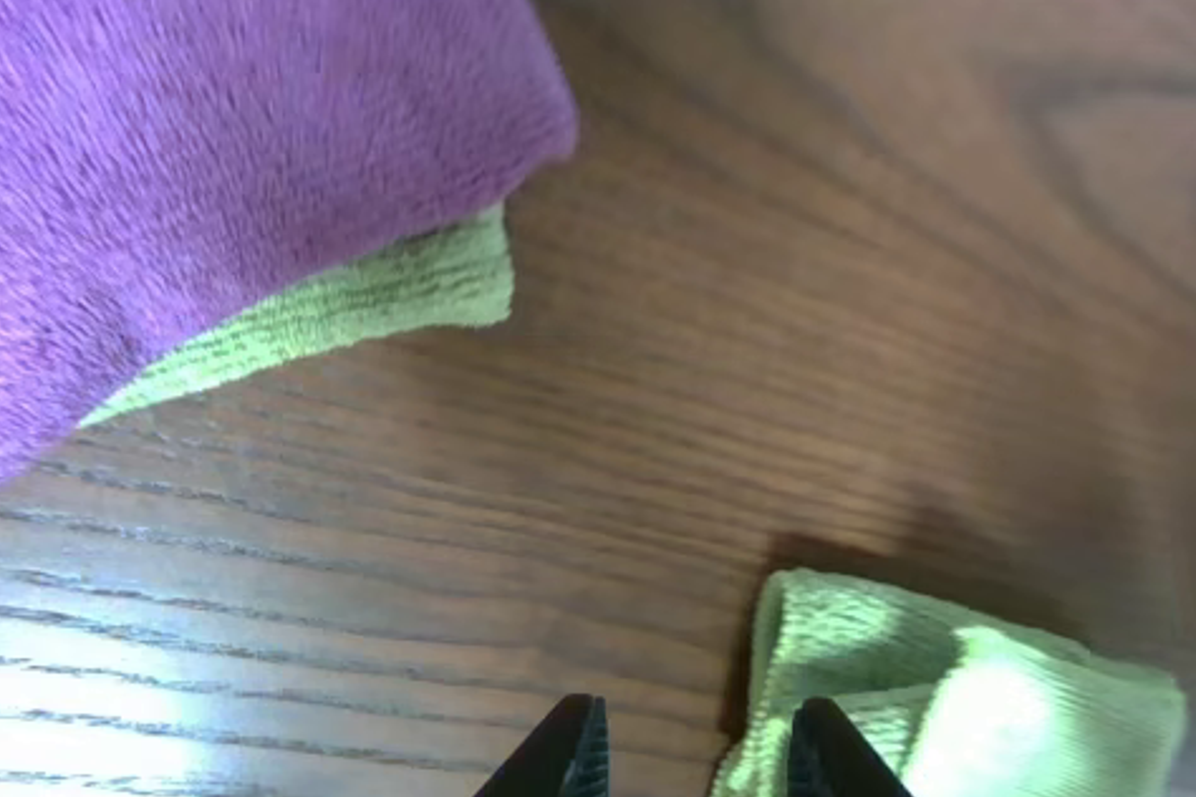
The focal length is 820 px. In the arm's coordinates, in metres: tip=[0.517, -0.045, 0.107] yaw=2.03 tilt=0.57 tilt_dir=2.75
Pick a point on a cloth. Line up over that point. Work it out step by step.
Cloth: pixel (1025, 732)
Going straight down, the gripper lands at: (487, 549)
Error right in the picture ≈ 0.129 m
Error up in the picture ≈ -0.050 m
Picture right, in the arm's axes = (cos(yaw), sin(yaw)) = (cos(2.03), sin(2.03)) = (-0.443, 0.896)
Picture up, in the arm's axes = (-sin(yaw), cos(yaw)) = (-0.896, -0.443)
Move = error right × picture right + error up × picture up = 0.129 × (-0.443, 0.896) + (-0.050) × (-0.896, -0.443) = (-0.012, 0.138) m
Target = tip + move = (0.517, -0.045) + (-0.012, 0.138) = (0.505, 0.093) m
Length of the move = √((-0.012)² + 0.138²) = 0.139 m
Lined up already (within 0.02 m)? 0.139 ≥ 0.02, so no
